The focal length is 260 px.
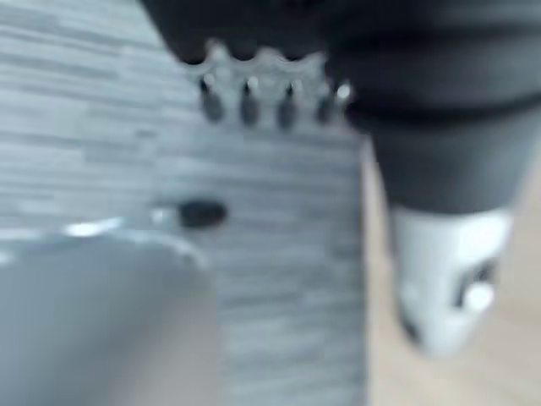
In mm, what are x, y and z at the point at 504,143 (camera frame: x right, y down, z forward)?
(74, -24, 87)

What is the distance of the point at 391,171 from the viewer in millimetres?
86

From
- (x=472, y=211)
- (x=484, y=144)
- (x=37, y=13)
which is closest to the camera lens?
(x=484, y=144)

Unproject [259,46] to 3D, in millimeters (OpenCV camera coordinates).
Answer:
(-6, -56, 86)

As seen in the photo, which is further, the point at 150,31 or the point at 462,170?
the point at 150,31

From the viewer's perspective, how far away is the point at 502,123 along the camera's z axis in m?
0.077

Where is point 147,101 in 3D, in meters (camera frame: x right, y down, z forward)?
(-0.274, -0.247, 0.564)

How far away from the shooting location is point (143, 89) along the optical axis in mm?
559

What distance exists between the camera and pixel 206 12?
0.082 meters

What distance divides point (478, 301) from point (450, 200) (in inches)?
3.26

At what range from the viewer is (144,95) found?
1.840 feet

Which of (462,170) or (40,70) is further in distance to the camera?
(40,70)

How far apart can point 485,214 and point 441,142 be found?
2.14 inches

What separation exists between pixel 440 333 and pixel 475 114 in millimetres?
162

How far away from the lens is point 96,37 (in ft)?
1.743

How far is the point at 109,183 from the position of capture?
58.2 cm

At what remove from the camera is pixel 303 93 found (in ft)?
0.452

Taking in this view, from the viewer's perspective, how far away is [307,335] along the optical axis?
2.664 ft

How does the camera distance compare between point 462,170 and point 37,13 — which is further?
point 37,13

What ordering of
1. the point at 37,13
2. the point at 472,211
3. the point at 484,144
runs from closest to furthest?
the point at 484,144, the point at 472,211, the point at 37,13

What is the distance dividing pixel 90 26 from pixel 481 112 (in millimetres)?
720

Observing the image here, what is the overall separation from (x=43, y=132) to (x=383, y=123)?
70.2 cm
